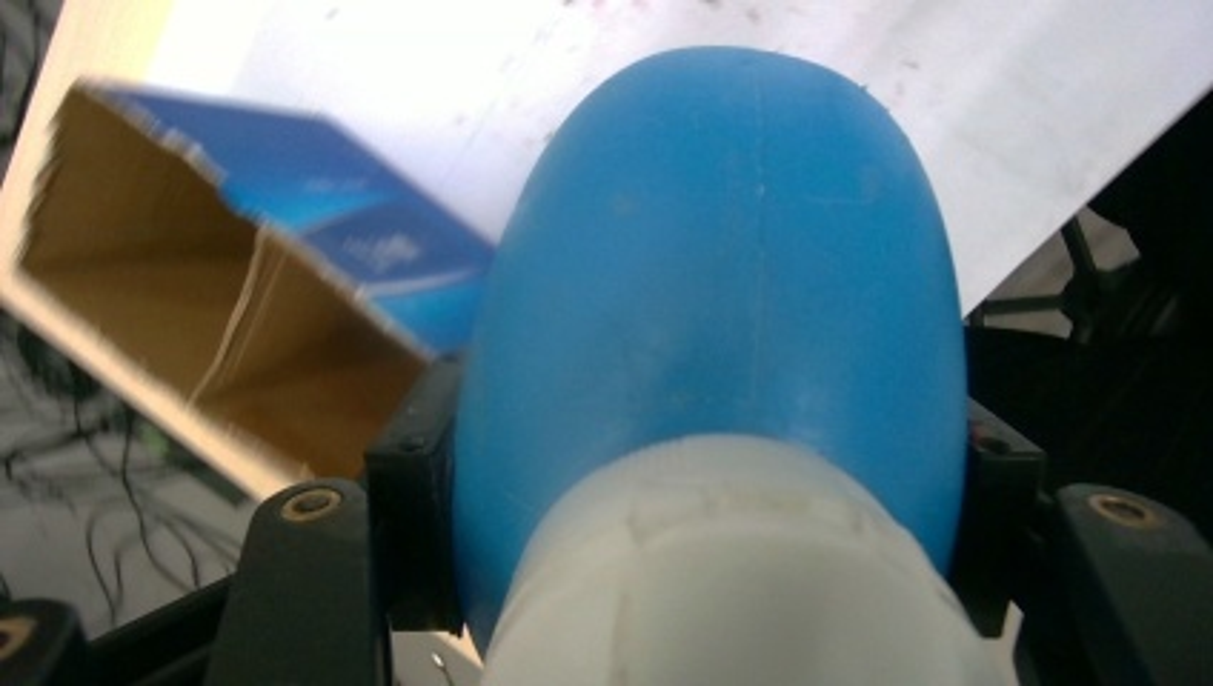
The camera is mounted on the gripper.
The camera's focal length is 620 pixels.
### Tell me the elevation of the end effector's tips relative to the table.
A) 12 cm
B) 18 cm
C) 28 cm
C

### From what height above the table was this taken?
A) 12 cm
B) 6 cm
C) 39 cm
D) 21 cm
C

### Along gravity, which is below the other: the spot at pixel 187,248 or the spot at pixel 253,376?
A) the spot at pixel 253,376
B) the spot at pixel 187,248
B

